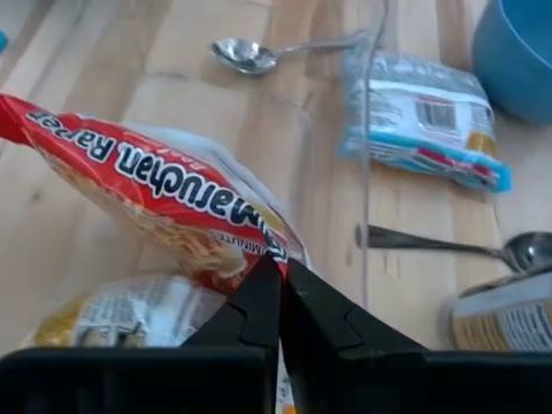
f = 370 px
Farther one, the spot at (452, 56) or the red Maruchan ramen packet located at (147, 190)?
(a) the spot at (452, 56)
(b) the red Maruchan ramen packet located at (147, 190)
a
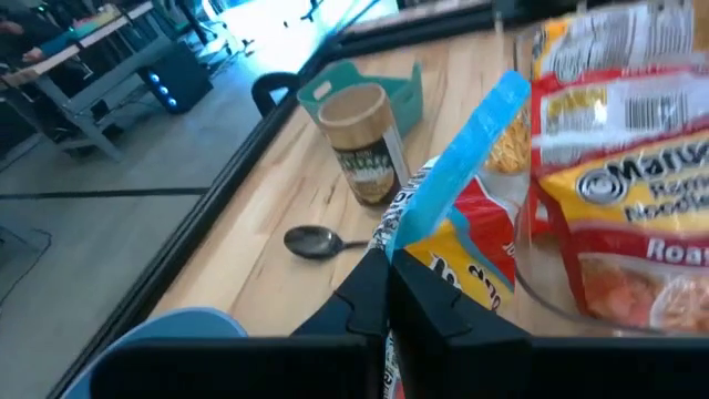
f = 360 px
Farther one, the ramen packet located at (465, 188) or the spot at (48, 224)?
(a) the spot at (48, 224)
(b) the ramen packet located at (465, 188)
a
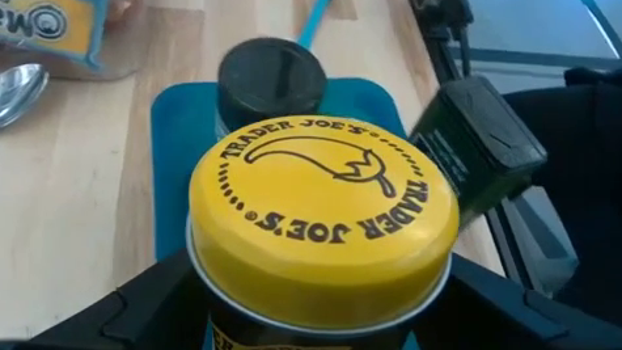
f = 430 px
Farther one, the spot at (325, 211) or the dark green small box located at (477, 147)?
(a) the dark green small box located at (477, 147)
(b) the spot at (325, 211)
a
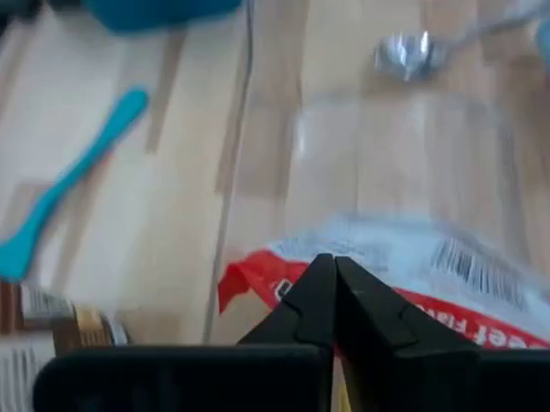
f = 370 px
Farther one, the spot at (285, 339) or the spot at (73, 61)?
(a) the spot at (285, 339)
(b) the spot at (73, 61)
b
